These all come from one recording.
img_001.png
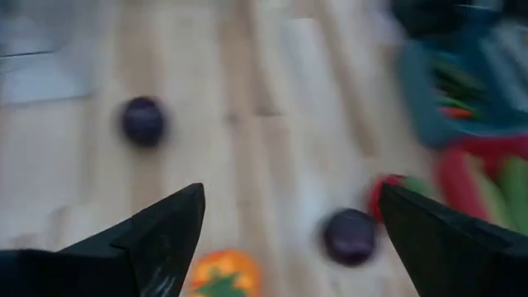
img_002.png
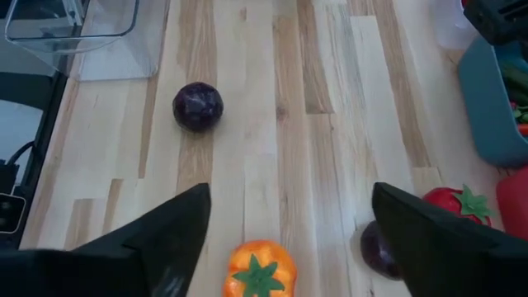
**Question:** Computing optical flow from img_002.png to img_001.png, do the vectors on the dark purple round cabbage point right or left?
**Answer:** Right

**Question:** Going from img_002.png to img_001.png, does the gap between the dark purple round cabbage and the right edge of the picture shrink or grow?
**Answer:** Shrink

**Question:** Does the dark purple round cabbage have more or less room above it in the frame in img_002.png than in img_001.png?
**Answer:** Less

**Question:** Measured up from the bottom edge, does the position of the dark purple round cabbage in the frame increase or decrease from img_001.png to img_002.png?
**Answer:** Increase

